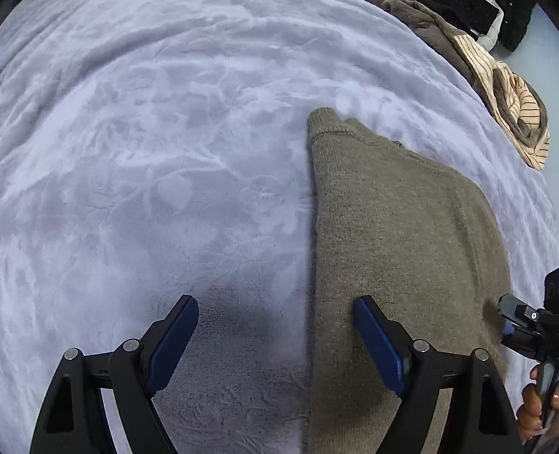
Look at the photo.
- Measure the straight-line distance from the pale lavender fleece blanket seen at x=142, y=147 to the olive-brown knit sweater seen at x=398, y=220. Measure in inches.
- About 7.9 in.
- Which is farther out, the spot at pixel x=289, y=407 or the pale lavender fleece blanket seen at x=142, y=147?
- The pale lavender fleece blanket seen at x=142, y=147.
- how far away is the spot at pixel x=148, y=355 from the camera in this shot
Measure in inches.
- About 2.5 in.
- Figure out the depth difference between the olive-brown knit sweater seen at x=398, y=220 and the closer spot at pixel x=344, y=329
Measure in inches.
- About 1.3 in.
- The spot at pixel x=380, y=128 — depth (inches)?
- About 7.6 in.
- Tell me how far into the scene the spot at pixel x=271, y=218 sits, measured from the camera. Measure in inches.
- About 6.0 in.
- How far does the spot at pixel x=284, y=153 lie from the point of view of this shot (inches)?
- About 6.5 in.
